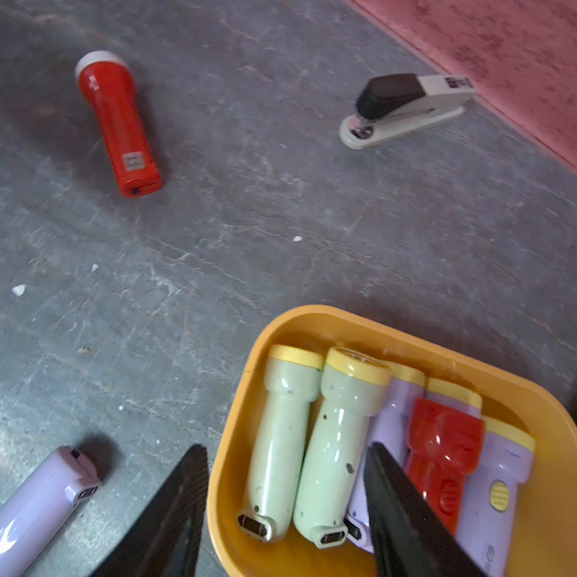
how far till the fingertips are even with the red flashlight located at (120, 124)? Approx. 24.9 centimetres.
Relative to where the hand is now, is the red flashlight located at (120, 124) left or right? Left.
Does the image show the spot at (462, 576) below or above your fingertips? Below.
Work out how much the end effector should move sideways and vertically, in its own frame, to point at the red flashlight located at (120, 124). 14.4 centimetres to the left, then 7.6 centimetres up.
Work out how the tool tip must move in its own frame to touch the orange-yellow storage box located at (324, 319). 3.0 centimetres to the right, then 3.9 centimetres down, then 13.6 centimetres forward.
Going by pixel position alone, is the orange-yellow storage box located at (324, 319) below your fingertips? No.
